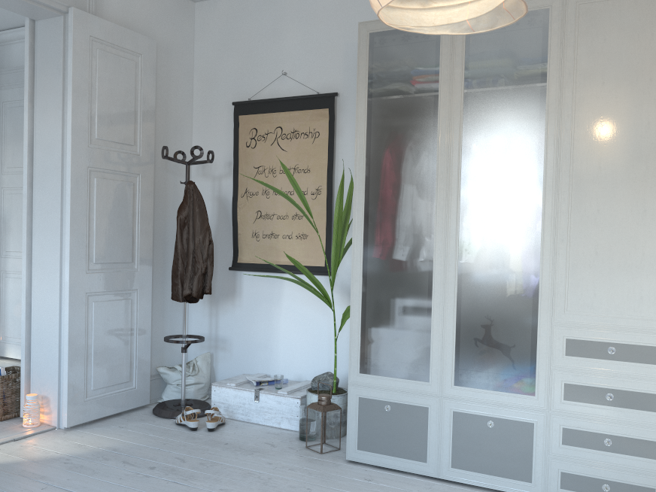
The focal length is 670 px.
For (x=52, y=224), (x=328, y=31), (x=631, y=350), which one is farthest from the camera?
(x=328, y=31)

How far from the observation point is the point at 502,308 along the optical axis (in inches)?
217

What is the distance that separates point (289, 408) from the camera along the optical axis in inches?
151

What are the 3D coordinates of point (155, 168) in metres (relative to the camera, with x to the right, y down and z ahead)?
(-1.14, -0.51, 4.38)

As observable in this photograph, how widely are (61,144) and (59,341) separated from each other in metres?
1.10

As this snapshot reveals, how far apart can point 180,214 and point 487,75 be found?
10.5 feet

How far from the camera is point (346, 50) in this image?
13.6ft

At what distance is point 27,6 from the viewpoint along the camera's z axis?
3.56m

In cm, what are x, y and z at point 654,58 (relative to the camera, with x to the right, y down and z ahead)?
(130, -75, 270)

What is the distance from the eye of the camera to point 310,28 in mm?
4270

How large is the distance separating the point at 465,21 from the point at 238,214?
3.08 meters

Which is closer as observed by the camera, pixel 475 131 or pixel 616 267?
pixel 616 267

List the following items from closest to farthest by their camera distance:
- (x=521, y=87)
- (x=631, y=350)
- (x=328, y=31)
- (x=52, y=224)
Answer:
(x=631, y=350) < (x=52, y=224) < (x=328, y=31) < (x=521, y=87)

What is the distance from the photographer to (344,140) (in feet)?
13.6

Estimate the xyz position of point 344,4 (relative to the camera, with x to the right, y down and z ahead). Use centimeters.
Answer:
(10, -149, 416)

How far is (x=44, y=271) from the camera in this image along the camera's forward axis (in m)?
3.77

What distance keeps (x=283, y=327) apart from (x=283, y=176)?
99 cm

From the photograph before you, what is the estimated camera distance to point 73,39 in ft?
12.0

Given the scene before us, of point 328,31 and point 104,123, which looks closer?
point 104,123

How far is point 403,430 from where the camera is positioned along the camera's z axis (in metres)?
3.18

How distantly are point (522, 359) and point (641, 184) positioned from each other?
2.77 metres

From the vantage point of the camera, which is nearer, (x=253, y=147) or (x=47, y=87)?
(x=47, y=87)

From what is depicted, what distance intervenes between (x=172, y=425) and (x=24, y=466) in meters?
0.93
